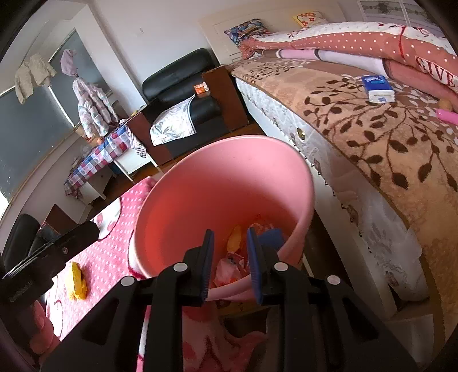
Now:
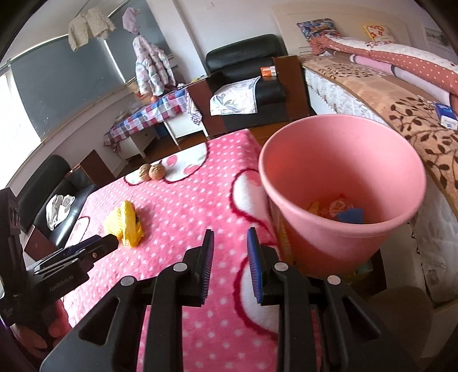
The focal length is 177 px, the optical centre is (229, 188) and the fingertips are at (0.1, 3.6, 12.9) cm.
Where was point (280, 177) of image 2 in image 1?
[178, 221]
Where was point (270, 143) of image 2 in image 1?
[150, 198]
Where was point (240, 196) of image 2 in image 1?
[131, 253]
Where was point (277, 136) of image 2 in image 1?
[160, 185]
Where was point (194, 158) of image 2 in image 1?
[113, 214]
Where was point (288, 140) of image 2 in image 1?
[175, 184]
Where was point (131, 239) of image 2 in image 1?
[80, 294]
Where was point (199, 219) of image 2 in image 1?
[113, 274]
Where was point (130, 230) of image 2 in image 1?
[77, 287]
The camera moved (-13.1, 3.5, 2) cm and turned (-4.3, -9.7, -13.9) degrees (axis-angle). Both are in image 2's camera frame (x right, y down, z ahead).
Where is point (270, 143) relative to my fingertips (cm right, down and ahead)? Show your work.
Same point in image 1: (150, 198)
Lens distortion: too large to triangulate
Depth: about 23.8 cm
Right of the camera: about 5.7 cm
Down from the camera: about -6.3 cm
From the fingertips = (right, down, depth) - fingertips = (5.7, -6.3, 23.8) - (0.1, 3.6, 12.9) = (5.6, -9.9, 10.9) cm
Between the fingers? no
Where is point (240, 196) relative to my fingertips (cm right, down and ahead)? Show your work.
Same point in image 1: (131, 253)
Lens distortion: too large to triangulate
Depth: about 21.9 cm
Right of the camera: about 1.2 cm
Down from the camera: about 1.0 cm
From the fingertips = (right, down, depth) - fingertips = (1.2, 1.0, 21.9) - (0.1, 3.6, 12.9) = (1.1, -2.6, 9.0) cm
Between the fingers? no
